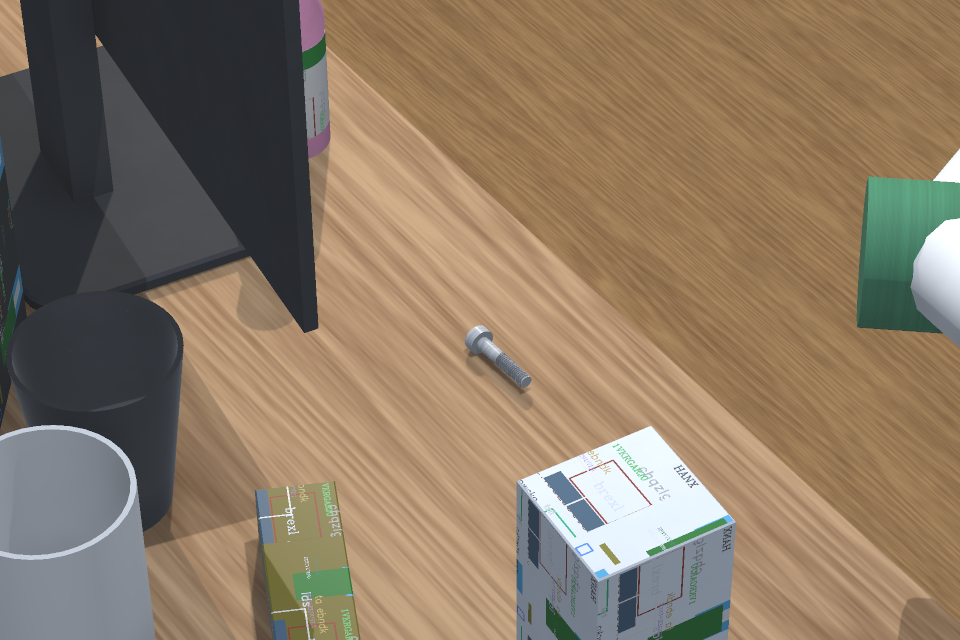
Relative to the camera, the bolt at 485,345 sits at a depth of 6 ft.
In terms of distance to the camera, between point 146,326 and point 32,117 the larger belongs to point 32,117.
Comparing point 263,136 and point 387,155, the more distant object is point 387,155.
